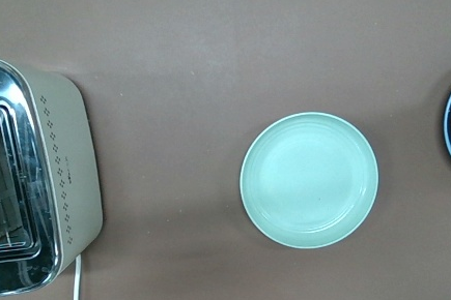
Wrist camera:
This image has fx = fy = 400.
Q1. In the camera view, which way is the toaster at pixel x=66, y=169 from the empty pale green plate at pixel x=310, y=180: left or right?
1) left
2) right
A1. 1)

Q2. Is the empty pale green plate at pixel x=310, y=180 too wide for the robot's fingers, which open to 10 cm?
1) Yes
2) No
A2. 1)

